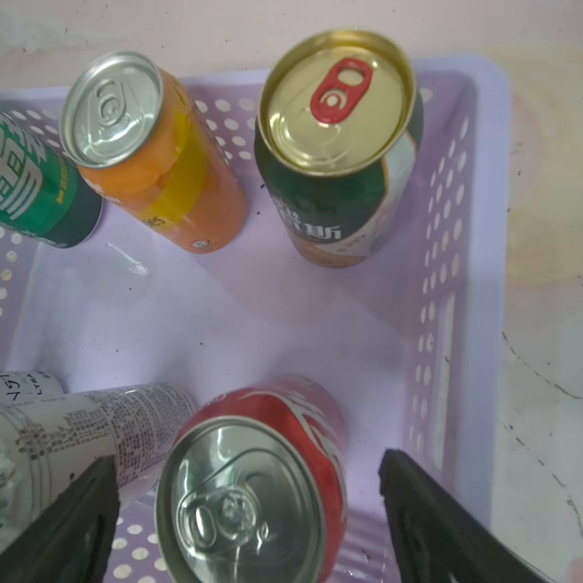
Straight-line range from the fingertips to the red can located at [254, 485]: 5 millimetres.
